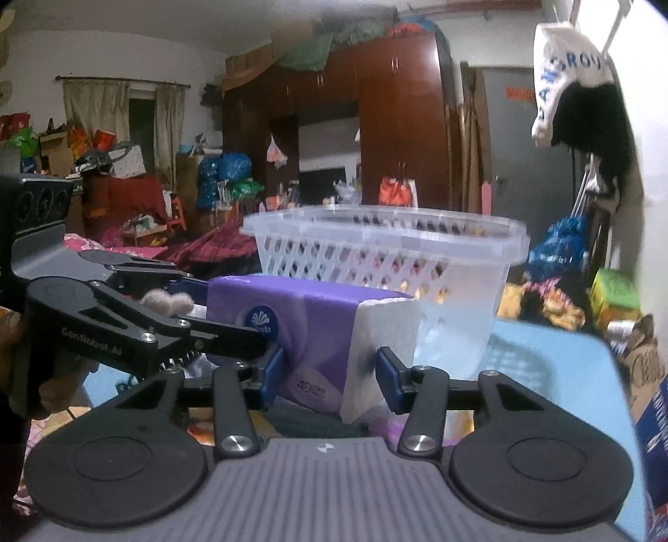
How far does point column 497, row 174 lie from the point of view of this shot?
around 220.6 centimetres

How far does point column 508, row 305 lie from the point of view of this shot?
around 95.6 centimetres

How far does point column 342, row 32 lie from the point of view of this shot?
around 222.9 centimetres

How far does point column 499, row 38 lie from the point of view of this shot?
around 193.0 centimetres

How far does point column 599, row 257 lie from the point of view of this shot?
around 108.7 centimetres

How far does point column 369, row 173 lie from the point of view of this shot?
around 253.9 centimetres

